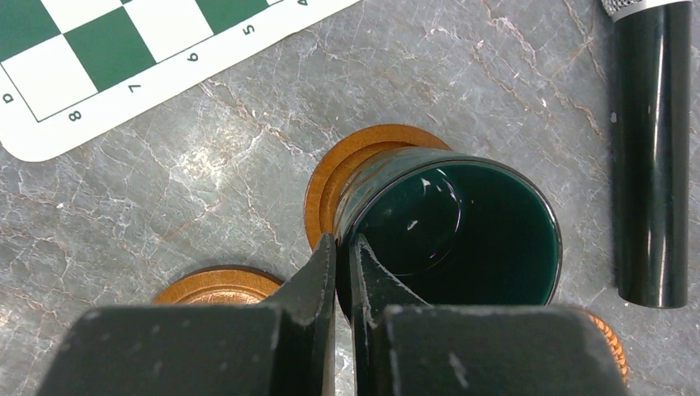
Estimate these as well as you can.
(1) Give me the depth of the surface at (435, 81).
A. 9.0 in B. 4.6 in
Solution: A
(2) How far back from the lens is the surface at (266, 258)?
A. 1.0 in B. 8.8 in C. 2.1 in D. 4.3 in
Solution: B
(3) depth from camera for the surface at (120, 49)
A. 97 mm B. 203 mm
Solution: B
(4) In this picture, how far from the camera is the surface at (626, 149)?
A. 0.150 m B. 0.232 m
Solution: B
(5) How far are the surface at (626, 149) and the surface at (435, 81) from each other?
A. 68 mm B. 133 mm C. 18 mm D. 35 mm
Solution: B
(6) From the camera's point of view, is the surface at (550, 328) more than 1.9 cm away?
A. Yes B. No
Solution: A
